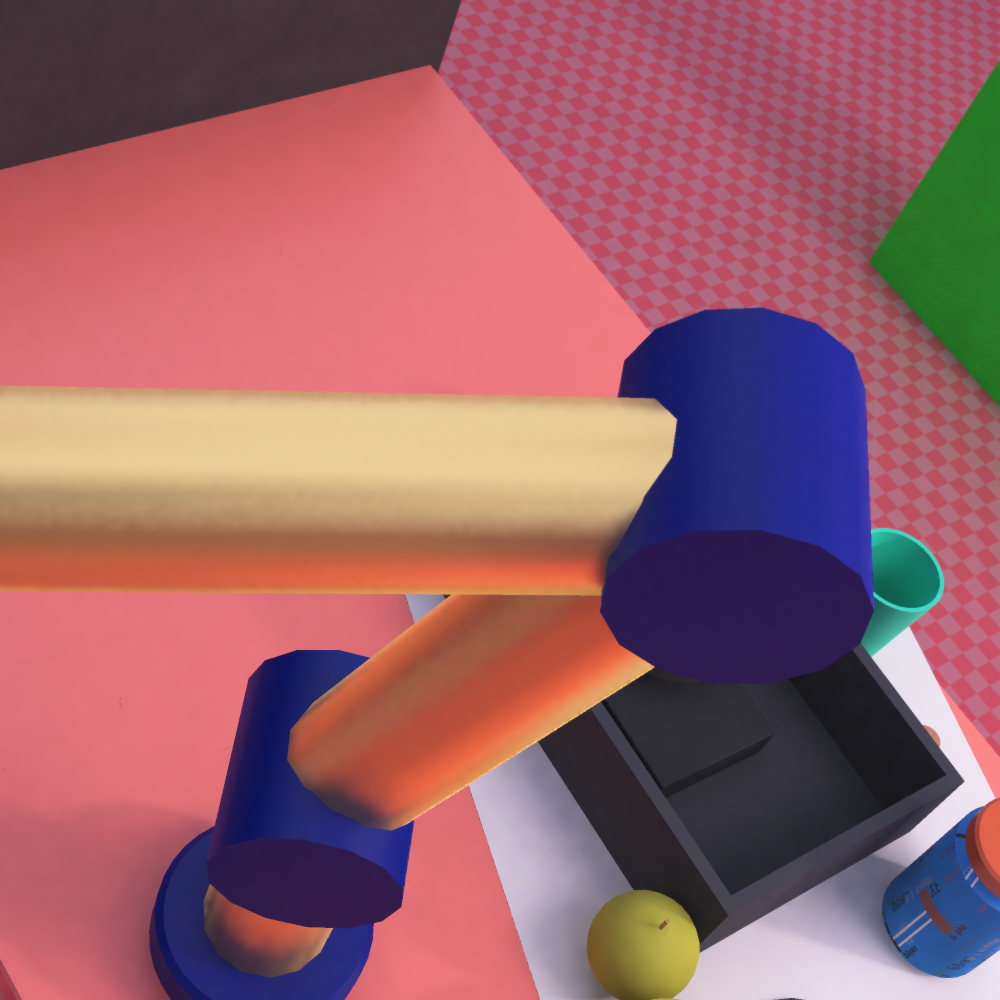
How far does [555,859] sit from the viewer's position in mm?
1042

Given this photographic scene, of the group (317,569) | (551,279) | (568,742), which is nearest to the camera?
(317,569)

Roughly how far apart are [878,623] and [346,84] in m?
0.627

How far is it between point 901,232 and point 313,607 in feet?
5.379

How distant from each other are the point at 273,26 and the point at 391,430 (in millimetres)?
809

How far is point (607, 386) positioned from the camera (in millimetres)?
1286

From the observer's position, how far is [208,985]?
902mm

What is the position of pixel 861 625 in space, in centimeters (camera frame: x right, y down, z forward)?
(12.2, 4.3, 57.8)

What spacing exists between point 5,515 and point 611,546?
0.650ft

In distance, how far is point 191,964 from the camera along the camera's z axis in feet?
2.973

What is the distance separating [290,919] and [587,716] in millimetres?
270

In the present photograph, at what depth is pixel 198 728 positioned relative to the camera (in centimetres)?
102.6

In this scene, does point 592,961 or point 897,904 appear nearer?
point 592,961

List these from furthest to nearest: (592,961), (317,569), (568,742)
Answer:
(568,742)
(592,961)
(317,569)

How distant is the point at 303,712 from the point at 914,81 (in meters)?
2.384

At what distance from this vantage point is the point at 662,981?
961 millimetres

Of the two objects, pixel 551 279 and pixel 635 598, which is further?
pixel 551 279

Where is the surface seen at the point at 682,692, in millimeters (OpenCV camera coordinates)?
(118, 124, 1102)

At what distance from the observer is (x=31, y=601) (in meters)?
1.045

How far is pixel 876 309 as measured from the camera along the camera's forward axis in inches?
99.22

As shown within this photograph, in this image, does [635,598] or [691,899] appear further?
[691,899]

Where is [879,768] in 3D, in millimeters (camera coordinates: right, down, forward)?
(249, 176, 1118)

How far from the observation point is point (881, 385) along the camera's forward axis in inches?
95.58
